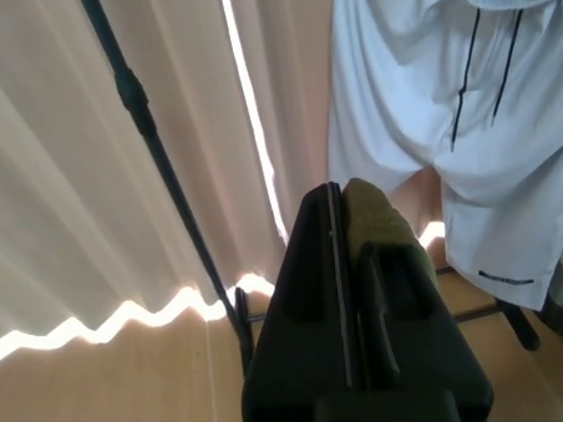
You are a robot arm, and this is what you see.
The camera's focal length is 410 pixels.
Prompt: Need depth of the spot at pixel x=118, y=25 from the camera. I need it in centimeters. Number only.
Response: 71.0

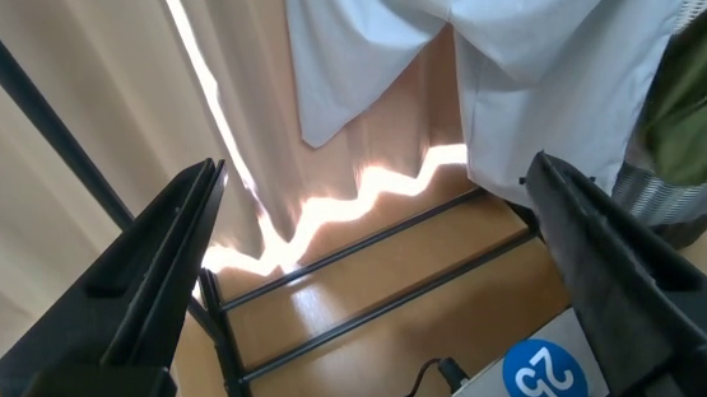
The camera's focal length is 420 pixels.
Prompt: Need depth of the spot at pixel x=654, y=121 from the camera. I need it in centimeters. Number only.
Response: 57.0

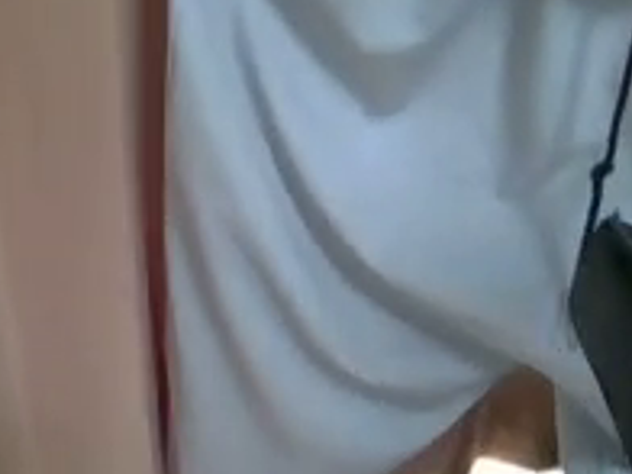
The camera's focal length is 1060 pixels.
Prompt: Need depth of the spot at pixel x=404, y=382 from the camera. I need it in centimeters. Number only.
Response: 68.8

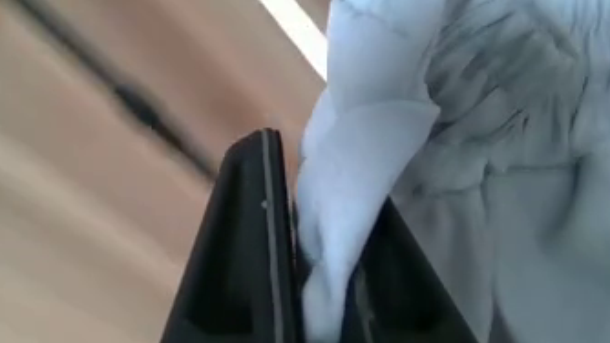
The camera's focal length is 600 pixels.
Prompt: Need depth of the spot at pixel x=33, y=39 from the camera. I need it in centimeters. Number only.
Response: 74.4

